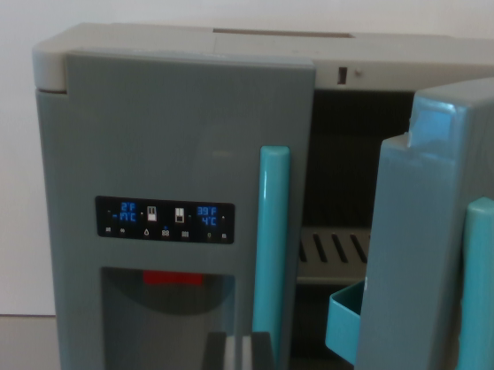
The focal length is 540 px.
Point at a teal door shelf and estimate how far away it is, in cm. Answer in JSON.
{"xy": [346, 325], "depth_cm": 32.1}
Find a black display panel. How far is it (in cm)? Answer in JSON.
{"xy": [165, 219], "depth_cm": 33.4}
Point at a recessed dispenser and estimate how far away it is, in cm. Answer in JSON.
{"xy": [167, 312], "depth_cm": 39.6}
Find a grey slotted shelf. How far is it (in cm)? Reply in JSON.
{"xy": [333, 254], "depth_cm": 45.9}
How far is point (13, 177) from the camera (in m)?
0.570
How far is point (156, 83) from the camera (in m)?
0.307
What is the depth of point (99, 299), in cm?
35.3
